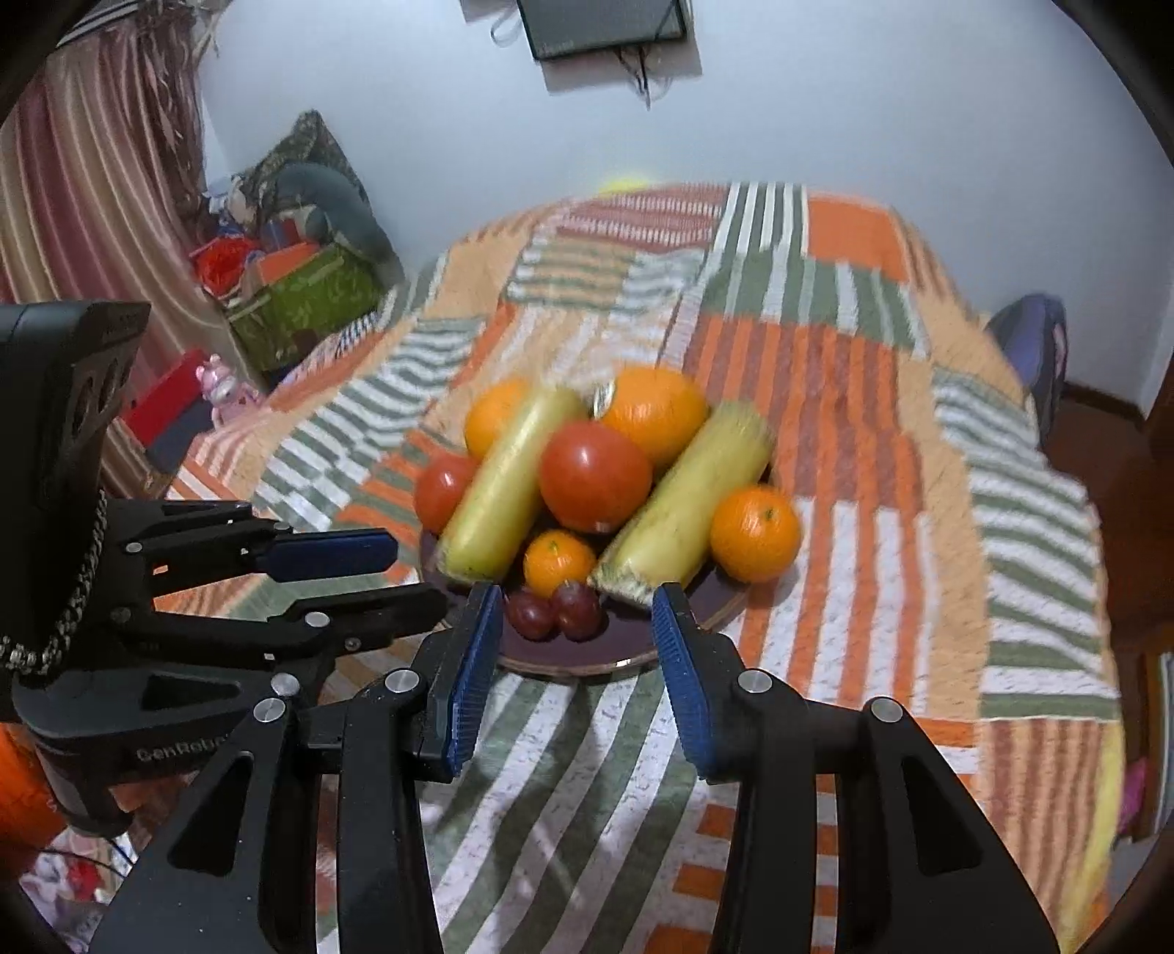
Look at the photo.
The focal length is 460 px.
<question>Is the green box at (332, 289) lost if only the right half of the frame is kept?</question>
<answer>Yes.</answer>
<question>If this photo were rotated a full 360 degrees, would the small dark red fruit at (577, 604) end up to the left or right of the small orange at (756, 531)?</question>
<answer>Left.</answer>
<question>Dragging a cursor across the photo from the right edge to the left edge, which would it pass first, the small dark red fruit at (577, 604) or the small orange at (756, 531)?</question>
<answer>The small orange.</answer>
